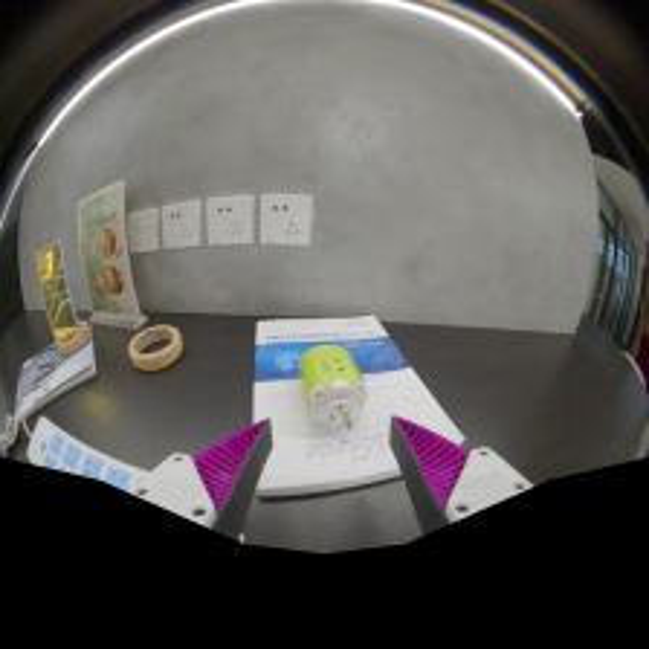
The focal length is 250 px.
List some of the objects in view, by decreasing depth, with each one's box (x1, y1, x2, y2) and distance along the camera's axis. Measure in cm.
- white wall socket: [261, 194, 313, 246]; 40.2 cm
- white wall socket: [206, 194, 255, 246]; 39.9 cm
- white wall socket: [162, 200, 203, 249]; 39.0 cm
- white wall socket: [127, 209, 159, 255]; 38.6 cm
- beige tape roll: [127, 324, 183, 371]; 32.4 cm
- green electric motor: [301, 345, 368, 429]; 22.3 cm
- white blue book: [252, 316, 464, 498]; 21.3 cm

